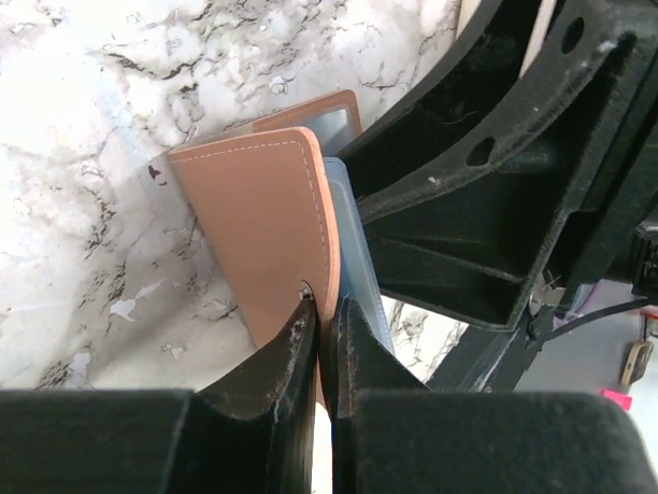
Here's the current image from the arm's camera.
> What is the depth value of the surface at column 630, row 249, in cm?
39.1
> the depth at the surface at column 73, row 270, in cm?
14.5
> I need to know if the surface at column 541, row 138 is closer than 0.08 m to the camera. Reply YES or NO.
NO.
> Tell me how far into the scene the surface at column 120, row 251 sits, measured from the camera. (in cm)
15.4
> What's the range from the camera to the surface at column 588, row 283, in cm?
14.6
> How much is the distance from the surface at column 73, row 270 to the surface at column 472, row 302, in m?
0.128
